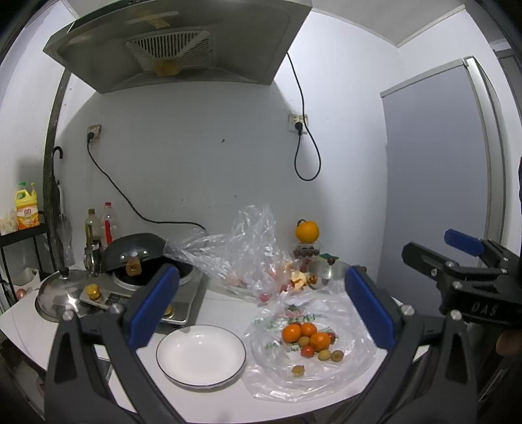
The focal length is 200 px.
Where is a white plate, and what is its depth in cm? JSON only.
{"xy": [198, 356], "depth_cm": 31.1}
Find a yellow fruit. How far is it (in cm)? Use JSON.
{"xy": [307, 231], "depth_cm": 76.7}
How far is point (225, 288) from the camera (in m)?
0.58
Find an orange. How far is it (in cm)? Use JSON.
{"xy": [319, 340], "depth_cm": 33.5}
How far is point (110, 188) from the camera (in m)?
0.73
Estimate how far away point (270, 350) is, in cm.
34.9
